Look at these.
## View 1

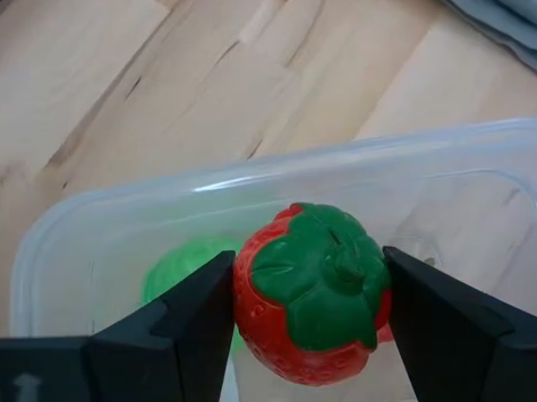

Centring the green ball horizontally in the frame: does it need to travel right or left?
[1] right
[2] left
1
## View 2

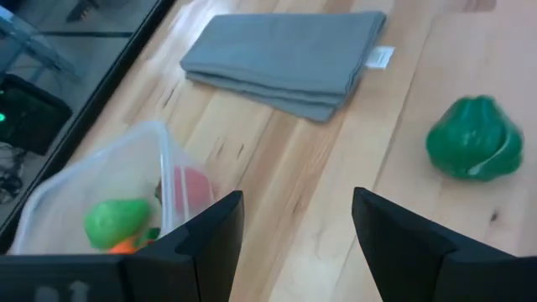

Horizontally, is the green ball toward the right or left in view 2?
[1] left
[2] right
1
